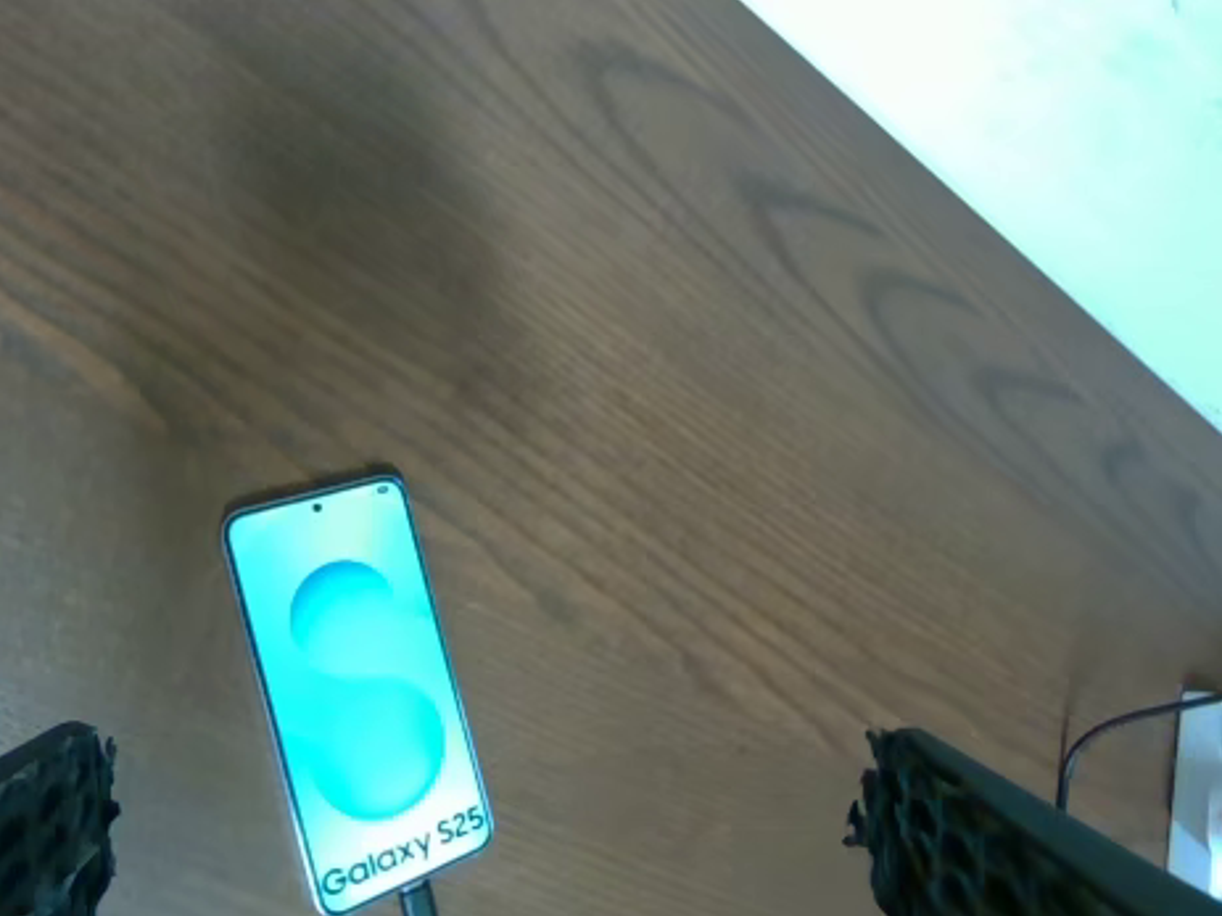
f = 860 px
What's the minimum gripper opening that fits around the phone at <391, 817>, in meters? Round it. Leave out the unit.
0.07
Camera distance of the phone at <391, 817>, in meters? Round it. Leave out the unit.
0.31
